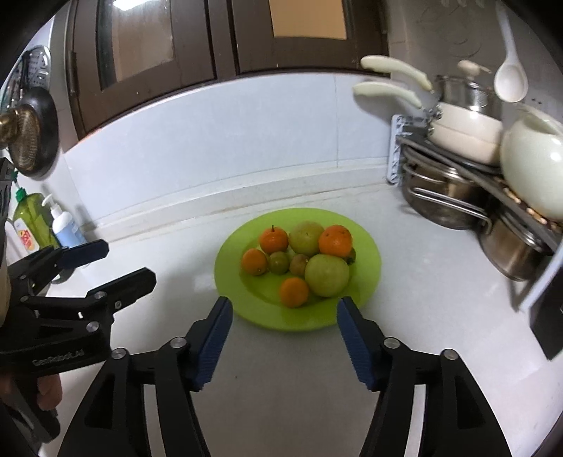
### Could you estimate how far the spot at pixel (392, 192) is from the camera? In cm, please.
42.8

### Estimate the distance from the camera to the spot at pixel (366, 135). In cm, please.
39.7

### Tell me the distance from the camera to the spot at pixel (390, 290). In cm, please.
24.3

